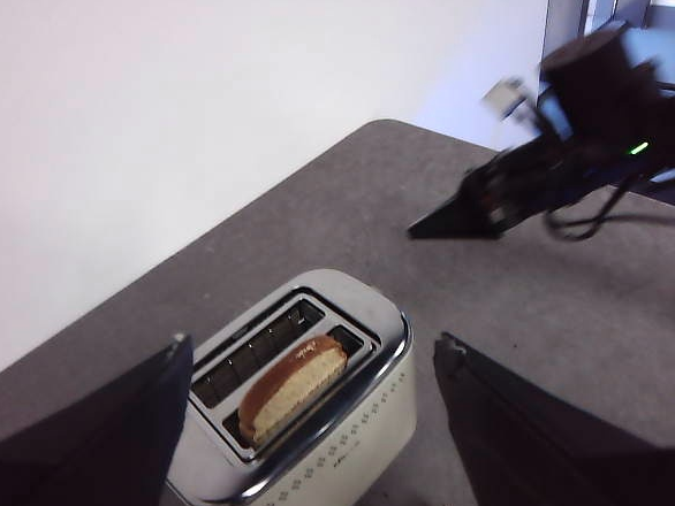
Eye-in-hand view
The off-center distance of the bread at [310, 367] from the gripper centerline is 4 millimeters left.
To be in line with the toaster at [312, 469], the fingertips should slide 2 millimeters left.
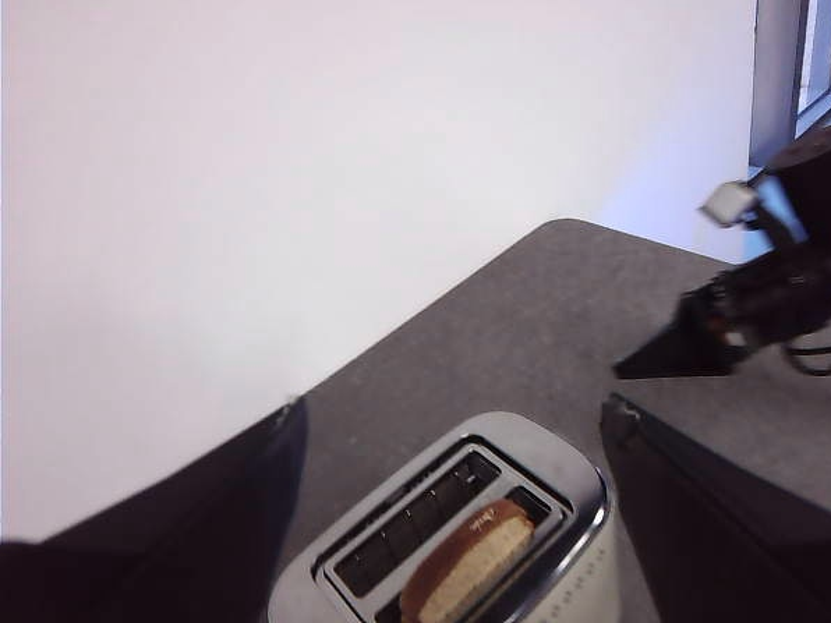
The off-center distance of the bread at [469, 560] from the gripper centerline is 8 millimeters right.
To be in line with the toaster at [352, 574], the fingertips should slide 74 millimeters left.
